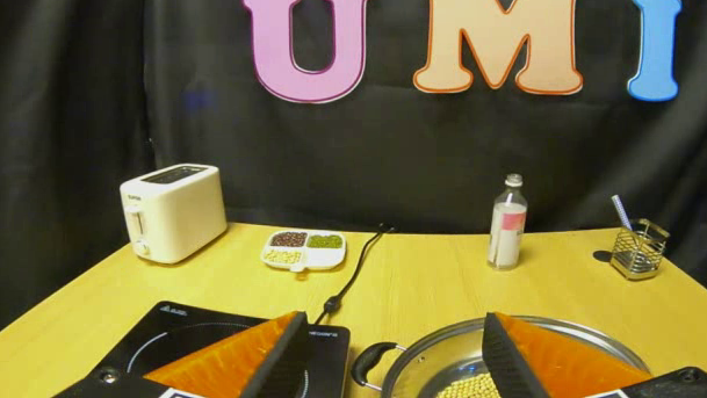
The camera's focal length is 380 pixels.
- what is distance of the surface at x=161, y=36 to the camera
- The camera depth at the surface at x=161, y=36 is 80.4 cm.
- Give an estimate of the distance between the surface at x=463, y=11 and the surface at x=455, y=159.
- The distance separating the surface at x=463, y=11 and the surface at x=455, y=159 is roughly 35.3 cm.
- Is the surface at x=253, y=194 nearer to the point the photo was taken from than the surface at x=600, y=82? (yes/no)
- No.
